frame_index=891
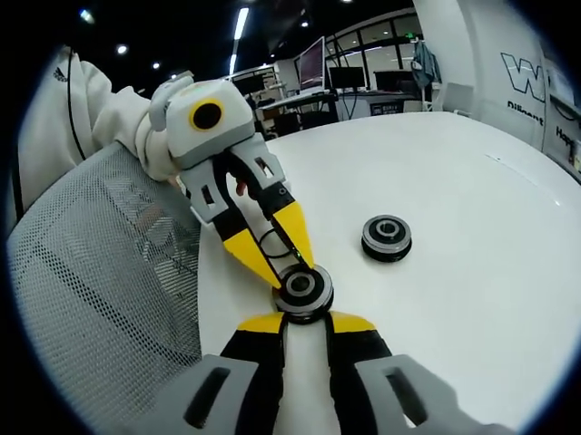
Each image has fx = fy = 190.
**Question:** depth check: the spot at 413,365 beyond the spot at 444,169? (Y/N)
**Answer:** N

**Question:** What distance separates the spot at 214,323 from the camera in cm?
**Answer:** Approximately 12.8cm

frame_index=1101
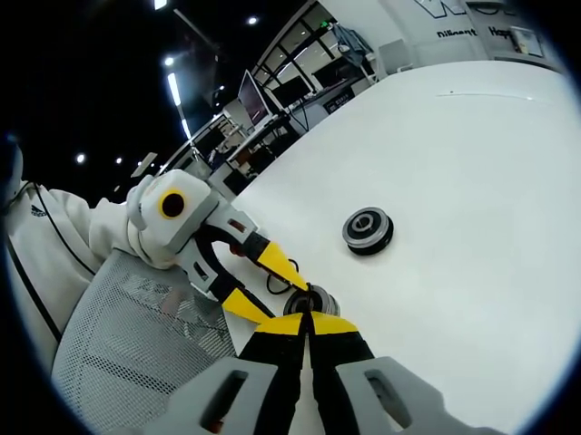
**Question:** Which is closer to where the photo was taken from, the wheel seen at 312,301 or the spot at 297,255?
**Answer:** The wheel seen at 312,301

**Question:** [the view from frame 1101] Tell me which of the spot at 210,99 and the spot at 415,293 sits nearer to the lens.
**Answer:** The spot at 415,293

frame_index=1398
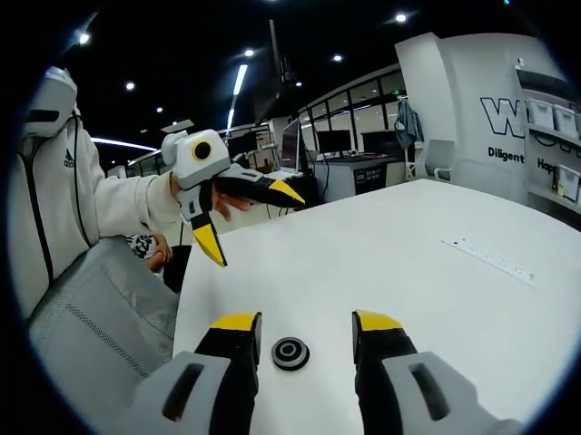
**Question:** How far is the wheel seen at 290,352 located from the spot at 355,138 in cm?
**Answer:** Approximately 449.0cm

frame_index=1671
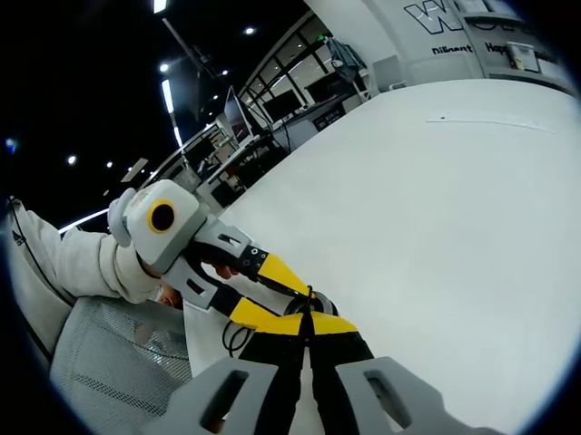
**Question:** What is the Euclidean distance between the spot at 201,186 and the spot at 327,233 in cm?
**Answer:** Approximately 401.5cm

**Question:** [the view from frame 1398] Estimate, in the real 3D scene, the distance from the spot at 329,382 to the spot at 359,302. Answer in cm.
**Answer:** Approximately 13.3cm

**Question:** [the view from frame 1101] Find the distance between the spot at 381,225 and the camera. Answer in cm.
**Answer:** Approximately 14.0cm

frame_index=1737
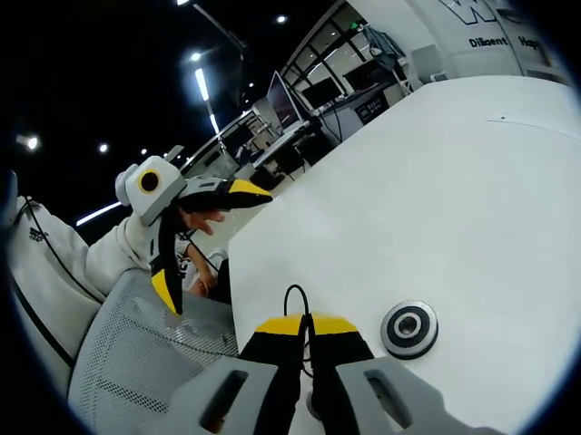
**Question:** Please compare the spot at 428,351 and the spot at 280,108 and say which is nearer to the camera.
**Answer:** The spot at 428,351

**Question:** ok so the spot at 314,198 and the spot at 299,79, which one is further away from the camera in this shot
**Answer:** The spot at 299,79

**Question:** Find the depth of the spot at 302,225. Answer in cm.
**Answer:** Approximately 33.6cm

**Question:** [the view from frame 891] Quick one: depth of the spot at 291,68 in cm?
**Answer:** Approximately 420.6cm

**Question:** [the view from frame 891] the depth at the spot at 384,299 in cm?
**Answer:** Approximately 11.8cm

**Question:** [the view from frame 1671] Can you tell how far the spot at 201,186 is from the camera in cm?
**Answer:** Approximately 357.4cm

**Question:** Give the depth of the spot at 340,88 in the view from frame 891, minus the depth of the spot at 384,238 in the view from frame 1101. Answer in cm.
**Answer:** 198.5cm

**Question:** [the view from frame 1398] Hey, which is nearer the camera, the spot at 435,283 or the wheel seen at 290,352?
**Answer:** The wheel seen at 290,352

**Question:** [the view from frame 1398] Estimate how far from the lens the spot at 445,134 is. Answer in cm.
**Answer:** Approximately 153.1cm

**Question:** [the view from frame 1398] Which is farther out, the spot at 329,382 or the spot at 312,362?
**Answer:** The spot at 312,362

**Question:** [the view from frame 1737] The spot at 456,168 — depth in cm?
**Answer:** Approximately 18.8cm

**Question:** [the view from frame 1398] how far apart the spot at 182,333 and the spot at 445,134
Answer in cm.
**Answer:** Approximately 253.9cm

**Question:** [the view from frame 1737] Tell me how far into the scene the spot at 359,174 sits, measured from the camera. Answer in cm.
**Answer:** Approximately 34.7cm

